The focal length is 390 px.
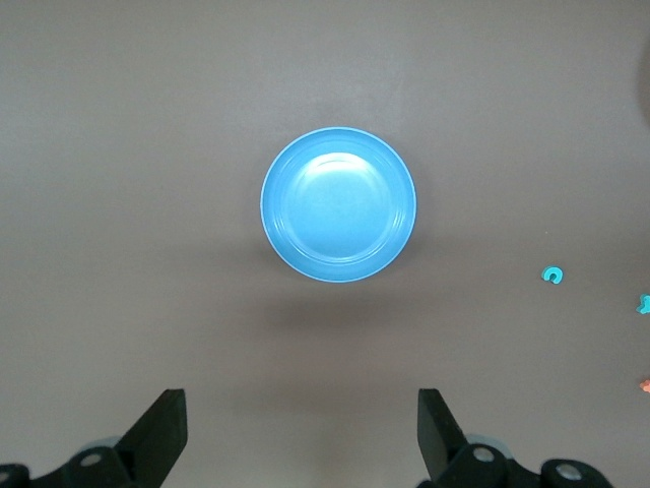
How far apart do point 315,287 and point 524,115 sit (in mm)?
352

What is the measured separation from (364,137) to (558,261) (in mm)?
314

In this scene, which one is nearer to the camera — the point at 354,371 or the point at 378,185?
the point at 378,185

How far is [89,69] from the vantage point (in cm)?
49.6

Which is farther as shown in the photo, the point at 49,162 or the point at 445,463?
the point at 49,162

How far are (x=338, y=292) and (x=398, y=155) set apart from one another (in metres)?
0.201

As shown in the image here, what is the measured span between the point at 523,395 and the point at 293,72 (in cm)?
55.4

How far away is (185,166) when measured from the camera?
0.518 metres

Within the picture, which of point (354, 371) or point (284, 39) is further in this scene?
point (354, 371)

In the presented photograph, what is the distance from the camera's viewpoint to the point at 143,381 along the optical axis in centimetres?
58.1

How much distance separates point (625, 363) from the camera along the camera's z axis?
56.0 cm

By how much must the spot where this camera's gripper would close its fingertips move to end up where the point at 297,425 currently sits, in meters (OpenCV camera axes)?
(-0.036, 0.203, 0.424)

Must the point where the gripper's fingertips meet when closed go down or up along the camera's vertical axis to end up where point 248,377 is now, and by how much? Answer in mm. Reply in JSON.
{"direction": "down", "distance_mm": 127}

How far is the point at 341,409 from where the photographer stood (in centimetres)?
58.2

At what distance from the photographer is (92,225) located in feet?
1.758

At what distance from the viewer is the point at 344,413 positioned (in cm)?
58.3

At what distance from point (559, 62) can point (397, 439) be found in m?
0.559

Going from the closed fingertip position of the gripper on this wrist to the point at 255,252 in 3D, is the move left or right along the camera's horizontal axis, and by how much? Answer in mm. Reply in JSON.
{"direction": "left", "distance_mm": 89}

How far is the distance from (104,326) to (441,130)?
1.777 feet

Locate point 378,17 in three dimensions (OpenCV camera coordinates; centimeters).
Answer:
(6.1, -28.2, 47.8)

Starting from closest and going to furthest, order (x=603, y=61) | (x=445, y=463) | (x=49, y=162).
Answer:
1. (x=445, y=463)
2. (x=603, y=61)
3. (x=49, y=162)

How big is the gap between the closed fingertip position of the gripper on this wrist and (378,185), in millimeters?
385

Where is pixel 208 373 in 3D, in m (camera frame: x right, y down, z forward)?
(-0.175, 0.183, 0.575)

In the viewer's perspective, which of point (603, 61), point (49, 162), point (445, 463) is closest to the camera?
point (445, 463)

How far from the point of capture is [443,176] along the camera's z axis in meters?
0.514

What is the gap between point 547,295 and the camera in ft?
1.780

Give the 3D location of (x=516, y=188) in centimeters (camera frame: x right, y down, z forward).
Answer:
(24.8, -7.9, 51.5)
